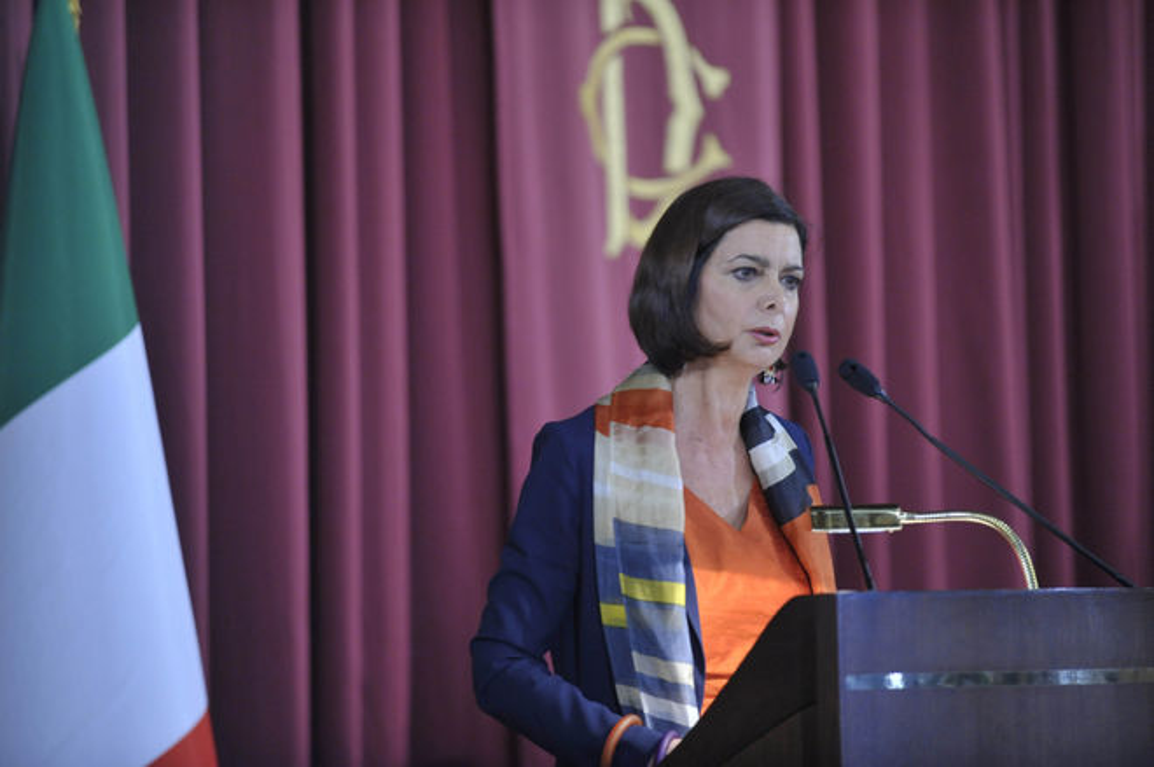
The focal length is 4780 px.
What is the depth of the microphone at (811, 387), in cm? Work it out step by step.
Opposite edges: (802, 350), (865, 588)
Real size parallel to the image plane ≈ 25.7 cm
Apparent size = √((865 - 802)² + (588 - 350)²) = 246 px
Depth = focal length × real size / apparent size = 4780 × 25.7 / 246 = 499.4 cm
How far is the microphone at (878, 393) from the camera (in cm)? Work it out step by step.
Opposite edges: (841, 363), (1135, 585)
Real size parallel to the image plane ≈ 38.3 cm
Apparent size = √((1135 - 841)² + (585 - 363)²) = 368 px
Depth = focal length × real size / apparent size = 4780 × 38.3 / 368 = 497.5 cm
